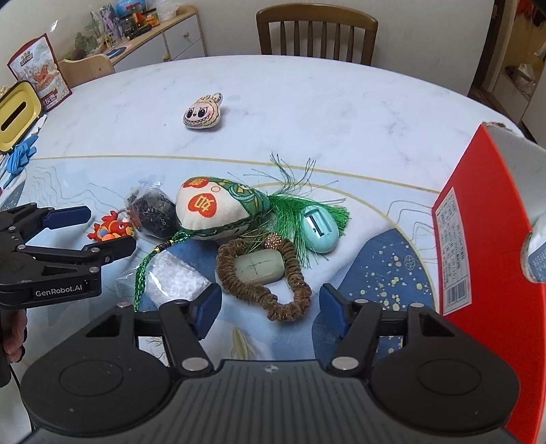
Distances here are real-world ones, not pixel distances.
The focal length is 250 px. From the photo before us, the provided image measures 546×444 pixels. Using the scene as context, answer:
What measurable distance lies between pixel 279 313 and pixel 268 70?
39.6 centimetres

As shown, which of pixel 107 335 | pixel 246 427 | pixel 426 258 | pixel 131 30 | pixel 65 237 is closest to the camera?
pixel 246 427

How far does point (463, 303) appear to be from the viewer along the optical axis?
13.6 cm

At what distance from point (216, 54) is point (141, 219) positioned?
1.163 metres

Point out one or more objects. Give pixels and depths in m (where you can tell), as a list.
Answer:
- red cardboard box (484, 246): 0.122 m
- brown beaded bracelet (262, 293)

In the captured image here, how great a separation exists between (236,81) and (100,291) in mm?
366

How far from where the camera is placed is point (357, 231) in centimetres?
21.2

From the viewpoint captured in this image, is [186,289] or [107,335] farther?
[186,289]

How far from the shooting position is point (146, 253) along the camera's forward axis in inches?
8.43

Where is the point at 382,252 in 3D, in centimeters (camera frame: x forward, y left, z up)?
(20.0, -9.4, -2.1)

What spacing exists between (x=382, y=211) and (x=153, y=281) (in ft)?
0.663

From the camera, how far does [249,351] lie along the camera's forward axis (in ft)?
0.550

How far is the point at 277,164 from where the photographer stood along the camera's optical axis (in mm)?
258

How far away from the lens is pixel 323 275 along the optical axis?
19.4 centimetres

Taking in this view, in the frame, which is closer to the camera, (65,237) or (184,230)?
(184,230)

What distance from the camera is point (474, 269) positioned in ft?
0.428

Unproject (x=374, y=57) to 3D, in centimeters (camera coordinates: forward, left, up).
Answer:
(87.2, -45.4, 74.6)

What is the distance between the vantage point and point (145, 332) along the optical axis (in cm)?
8.1
